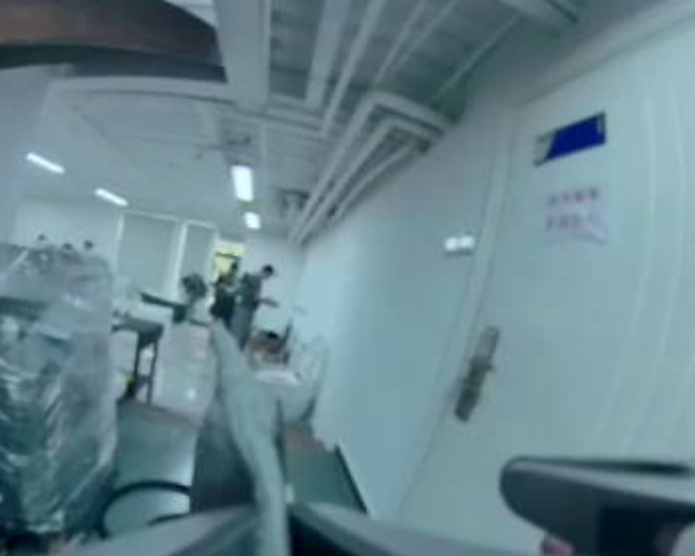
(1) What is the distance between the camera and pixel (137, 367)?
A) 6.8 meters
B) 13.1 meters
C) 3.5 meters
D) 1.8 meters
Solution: D
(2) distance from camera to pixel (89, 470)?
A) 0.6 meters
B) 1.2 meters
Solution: A
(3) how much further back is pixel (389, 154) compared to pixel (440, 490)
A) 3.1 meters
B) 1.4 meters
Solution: B
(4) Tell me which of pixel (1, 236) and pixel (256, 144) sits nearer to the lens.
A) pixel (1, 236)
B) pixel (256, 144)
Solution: A
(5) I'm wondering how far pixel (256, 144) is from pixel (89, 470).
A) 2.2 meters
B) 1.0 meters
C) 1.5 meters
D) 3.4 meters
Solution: D
